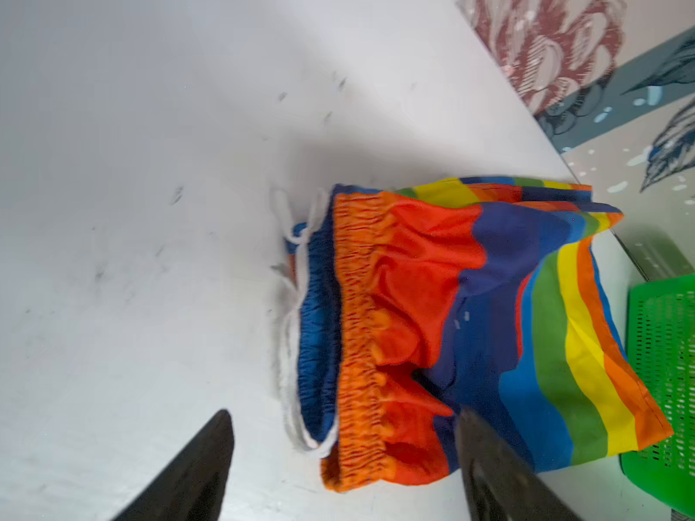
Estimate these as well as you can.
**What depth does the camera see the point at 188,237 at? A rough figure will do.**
About 0.18 m from the camera.

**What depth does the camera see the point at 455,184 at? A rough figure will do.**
About 0.29 m from the camera.

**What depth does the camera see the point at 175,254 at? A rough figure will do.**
About 0.18 m from the camera.

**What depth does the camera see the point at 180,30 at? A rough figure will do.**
About 0.19 m from the camera.

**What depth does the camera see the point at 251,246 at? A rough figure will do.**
About 0.20 m from the camera.

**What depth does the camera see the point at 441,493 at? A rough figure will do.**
About 0.28 m from the camera.

